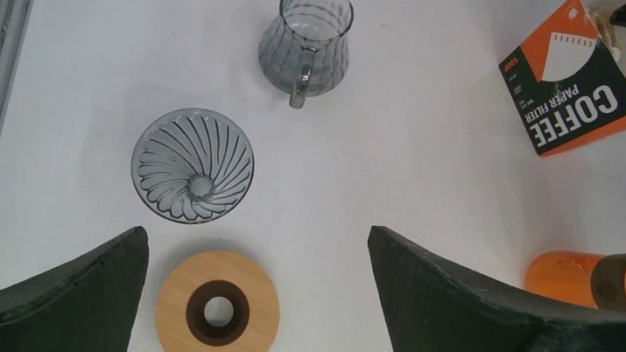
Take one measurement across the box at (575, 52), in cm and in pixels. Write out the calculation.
Actual span ≈ 14.0 cm
Edges: (559, 8), (606, 135)
Apparent span = √((606 − 559)² + (135 − 8)²) = 135 px
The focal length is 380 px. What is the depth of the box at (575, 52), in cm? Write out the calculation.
Distance from the camera = focal length × actual span / apparent span = 380 × 14.0 / 135 = 39.4 cm
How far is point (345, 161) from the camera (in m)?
0.439
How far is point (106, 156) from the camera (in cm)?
41.9
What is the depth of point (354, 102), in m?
0.460
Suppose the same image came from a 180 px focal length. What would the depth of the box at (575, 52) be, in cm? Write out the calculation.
Distance from the camera = focal length × actual span / apparent span = 180 × 14.0 / 135 = 18.7 cm
